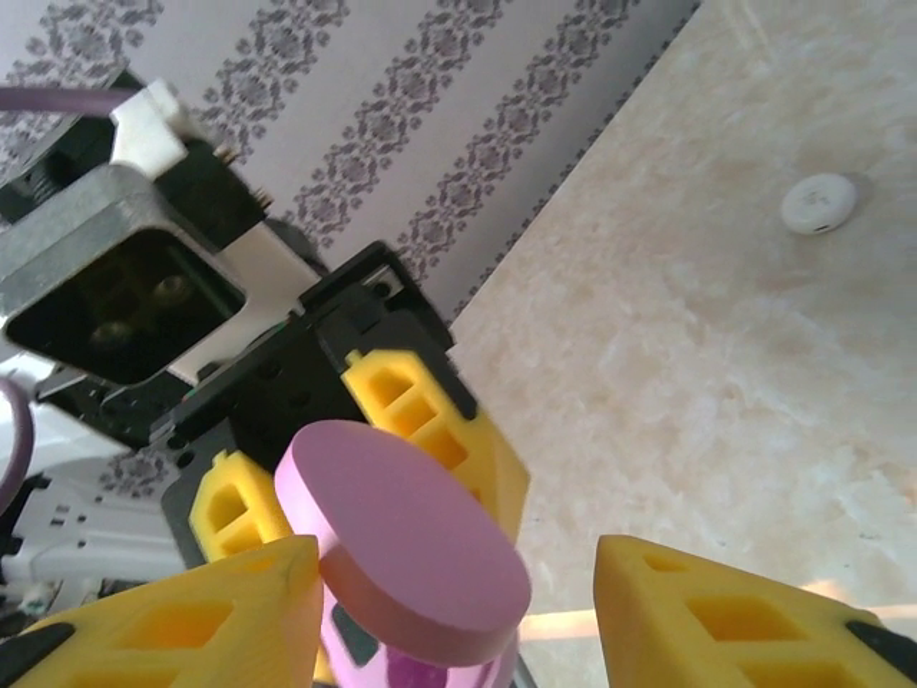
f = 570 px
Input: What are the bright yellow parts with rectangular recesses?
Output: Gripper fingers
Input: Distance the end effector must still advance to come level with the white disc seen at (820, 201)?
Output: about 35.5 cm
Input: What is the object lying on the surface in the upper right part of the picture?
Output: It is a small, round, white disc-shaped object.
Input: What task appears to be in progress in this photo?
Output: Two robotic grippers appear to be handling an object, possibly passing it from one to the other.
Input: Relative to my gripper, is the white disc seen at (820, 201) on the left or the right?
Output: right
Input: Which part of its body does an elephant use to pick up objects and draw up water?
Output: Its trunk
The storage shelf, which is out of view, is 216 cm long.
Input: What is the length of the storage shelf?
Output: The storage shelf is 216 cm long.
